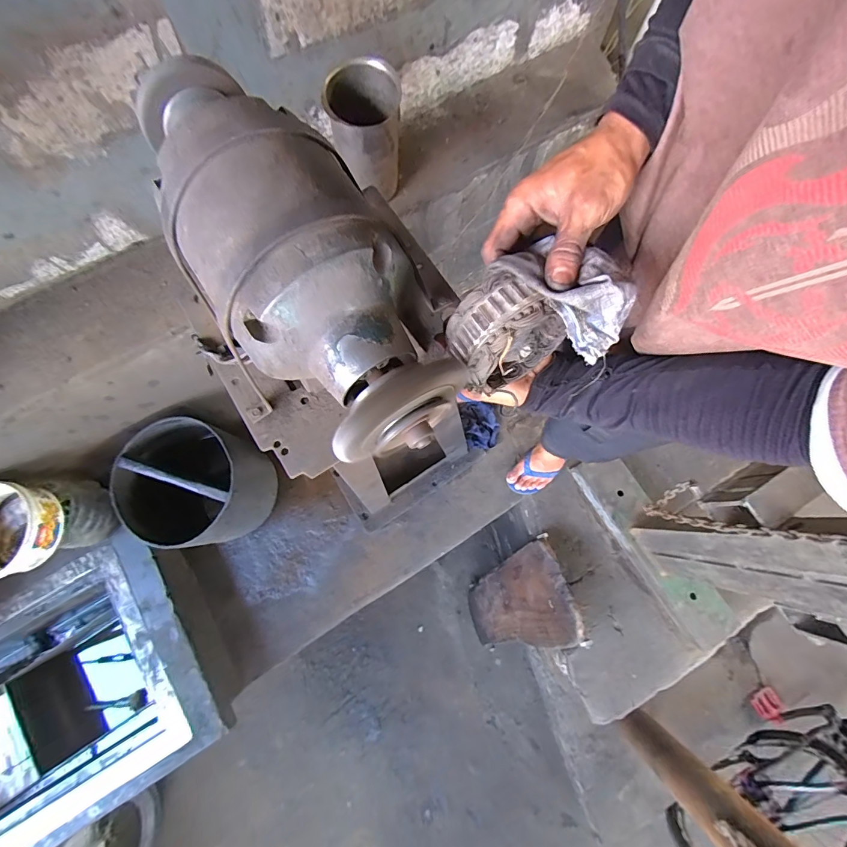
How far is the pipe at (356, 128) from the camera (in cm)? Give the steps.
Endpoints: (366, 57), (362, 188)
Real span ≈ 23.6 cm
Span in the image = sqrt((366 - 362)^2 + (188 - 57)^2) = 131 px
Focal length ≈ 400 px
Distance = focal length * real span / span in the image = 400 * 23.6 / 131 = 72.1 cm
